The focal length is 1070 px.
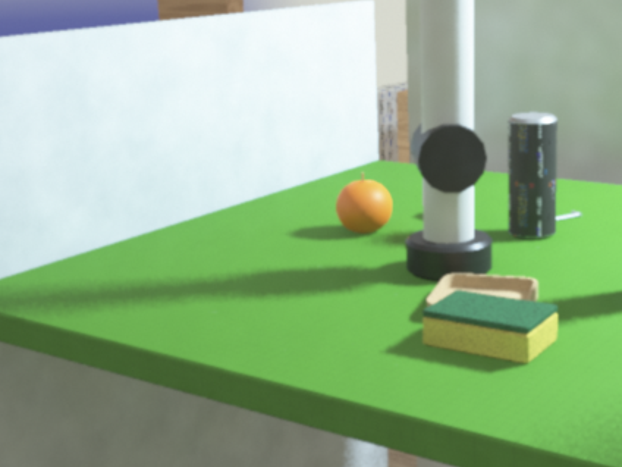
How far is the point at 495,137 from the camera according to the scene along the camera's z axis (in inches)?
63.89

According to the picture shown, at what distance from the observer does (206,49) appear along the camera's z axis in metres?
1.322

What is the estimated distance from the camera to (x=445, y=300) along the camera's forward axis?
88.5cm

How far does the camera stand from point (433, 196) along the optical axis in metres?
1.031

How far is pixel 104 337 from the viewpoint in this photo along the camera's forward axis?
0.935 metres

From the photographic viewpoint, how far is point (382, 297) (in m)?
0.998

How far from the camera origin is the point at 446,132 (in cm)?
99.8
